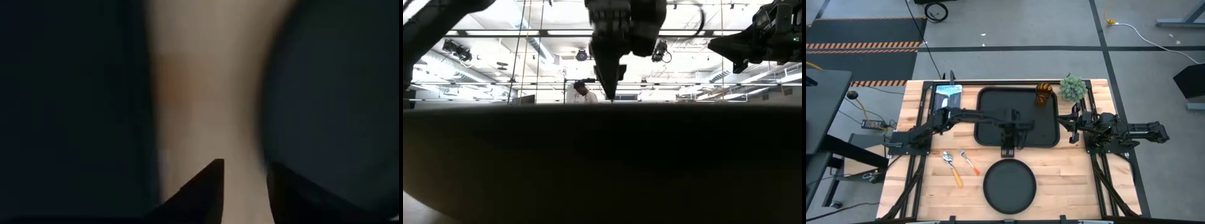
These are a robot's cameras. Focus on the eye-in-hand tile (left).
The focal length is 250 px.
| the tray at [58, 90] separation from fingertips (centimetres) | 12.8 |
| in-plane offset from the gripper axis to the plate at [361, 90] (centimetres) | 10.8 to the right, 1.5 up |
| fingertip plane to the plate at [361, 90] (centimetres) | 11.8 |
